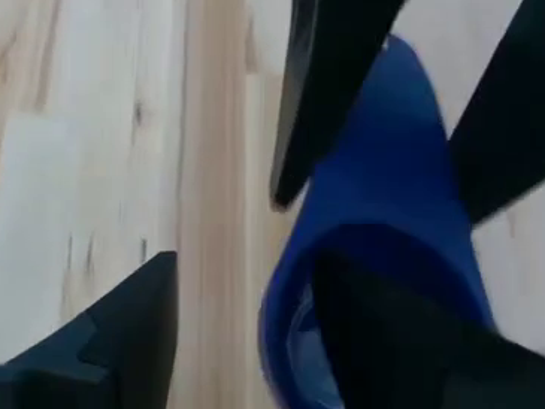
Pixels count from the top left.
Estimate how far from the lens the spot at (172,151) is. (Unit: cm) Reply in plain English. I'd estimate 25.0 cm.
how far away is the spot at (539,18) from the camera in this shot
(Unit: cm) Reply in plain English. It's about 12.5 cm away.
From this vantage point, how far off is the spot at (205,306)? (Unit: cm) Reply in plain English. 22.6 cm.
Looking at this photo, would you say the spot at (511,133) is nearer to the camera than the spot at (220,233)? (Y/N) Y
What's the spatial distance between the spot at (511,133) and the spot at (145,105)? (Unit: cm) Reply in plain English. I'd say 18.8 cm.
